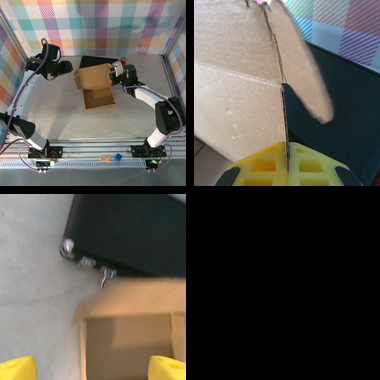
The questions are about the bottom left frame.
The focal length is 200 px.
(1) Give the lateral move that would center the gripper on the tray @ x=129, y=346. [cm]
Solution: 7.9 cm right
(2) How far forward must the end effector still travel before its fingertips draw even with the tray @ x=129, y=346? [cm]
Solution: 24.8 cm
